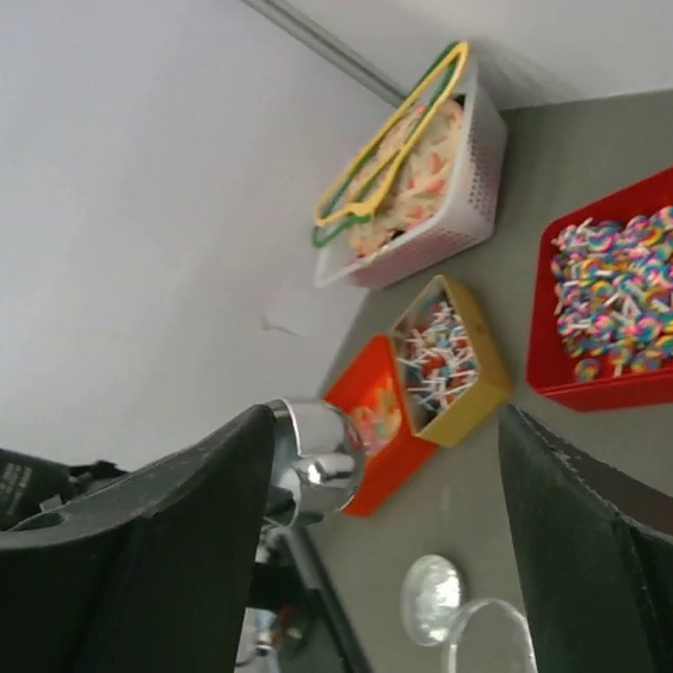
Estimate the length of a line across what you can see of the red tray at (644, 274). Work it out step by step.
Actual size ≈ 19.6 cm
Edges: (638, 182), (654, 403)
Apparent size = √((654 − 638)² + (403 − 182)²) = 222 px
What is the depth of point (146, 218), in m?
0.871
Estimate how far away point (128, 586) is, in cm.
6.8
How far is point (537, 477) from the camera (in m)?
0.110
